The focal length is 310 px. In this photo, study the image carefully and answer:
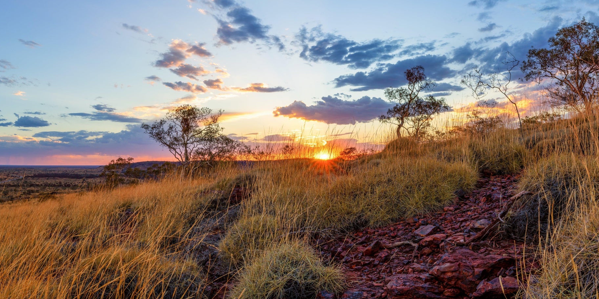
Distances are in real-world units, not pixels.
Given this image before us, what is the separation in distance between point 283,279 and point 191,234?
289 cm

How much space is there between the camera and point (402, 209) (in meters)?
4.95

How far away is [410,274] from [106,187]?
12414 mm

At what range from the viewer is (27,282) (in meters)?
3.01

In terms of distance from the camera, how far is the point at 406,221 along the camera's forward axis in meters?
4.65

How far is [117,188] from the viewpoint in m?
11.8

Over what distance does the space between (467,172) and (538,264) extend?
3268 mm

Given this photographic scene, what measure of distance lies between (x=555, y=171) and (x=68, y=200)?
12.2m

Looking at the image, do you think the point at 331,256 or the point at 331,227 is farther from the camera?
the point at 331,227

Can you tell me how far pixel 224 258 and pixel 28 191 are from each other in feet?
104

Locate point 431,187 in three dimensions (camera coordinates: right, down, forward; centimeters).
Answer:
(224, 65, 530)

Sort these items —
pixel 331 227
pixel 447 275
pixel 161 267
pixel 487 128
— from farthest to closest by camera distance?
1. pixel 487 128
2. pixel 331 227
3. pixel 161 267
4. pixel 447 275

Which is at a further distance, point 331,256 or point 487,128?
point 487,128

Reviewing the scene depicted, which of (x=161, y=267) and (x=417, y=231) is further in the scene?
(x=417, y=231)

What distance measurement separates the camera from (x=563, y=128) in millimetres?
6549

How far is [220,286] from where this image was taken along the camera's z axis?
3669mm

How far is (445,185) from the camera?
17.0ft

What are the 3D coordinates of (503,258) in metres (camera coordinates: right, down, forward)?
(1.78, 0.96, 2.71)

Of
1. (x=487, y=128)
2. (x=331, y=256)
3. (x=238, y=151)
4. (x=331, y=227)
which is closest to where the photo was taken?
(x=331, y=256)

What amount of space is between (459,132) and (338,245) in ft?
19.2

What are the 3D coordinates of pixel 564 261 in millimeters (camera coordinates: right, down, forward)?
(1798, 765, 2102)

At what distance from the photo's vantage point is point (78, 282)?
2914mm

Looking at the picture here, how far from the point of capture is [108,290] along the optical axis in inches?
126
